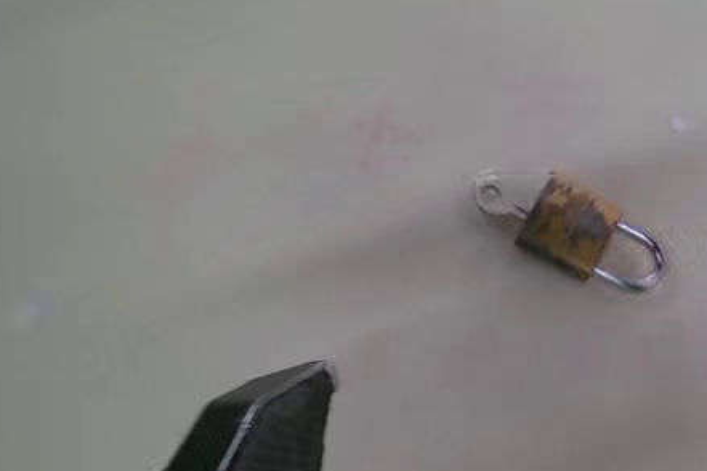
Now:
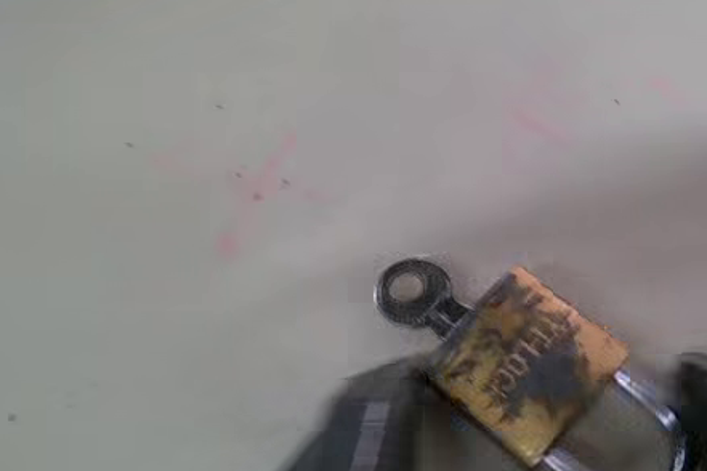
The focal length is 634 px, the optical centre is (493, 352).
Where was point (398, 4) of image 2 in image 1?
[427, 41]
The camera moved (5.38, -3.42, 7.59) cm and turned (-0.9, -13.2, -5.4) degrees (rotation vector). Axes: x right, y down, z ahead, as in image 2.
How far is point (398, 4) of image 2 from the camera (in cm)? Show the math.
Match in image 1: (427, 41)
Lens distortion: small
Without the rotation = (427, 41) rotated by (0.9, 13.2, 5.4) degrees = (604, 28)
Shift in x = 604 − 398 = 206 px
Pixels from centre = 604 − 493 = 111 px
Depth = (focal length × move right − pixels from centre × move ahead) ÷ shift = (634 × 5.38 − 111 × 7.59) ÷ 206 = (3410.92 − 842.49) ÷ 206 = 2568.43 ÷ 206 = 12.5 cm
